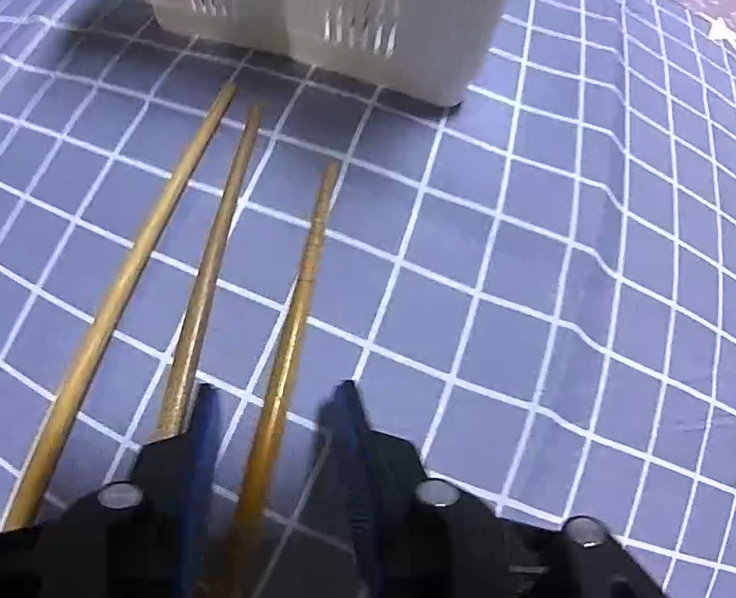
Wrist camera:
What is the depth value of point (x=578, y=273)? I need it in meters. 0.160
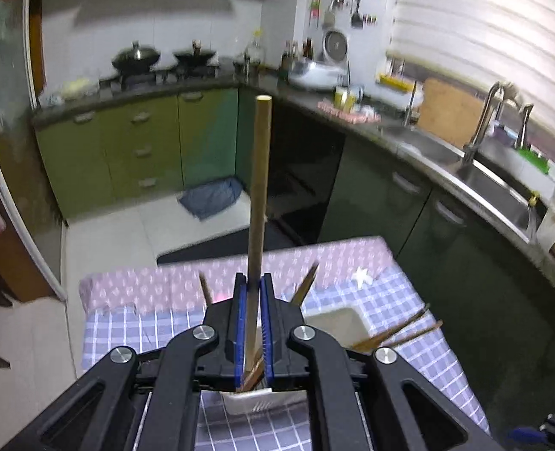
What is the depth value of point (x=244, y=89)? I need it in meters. 1.460
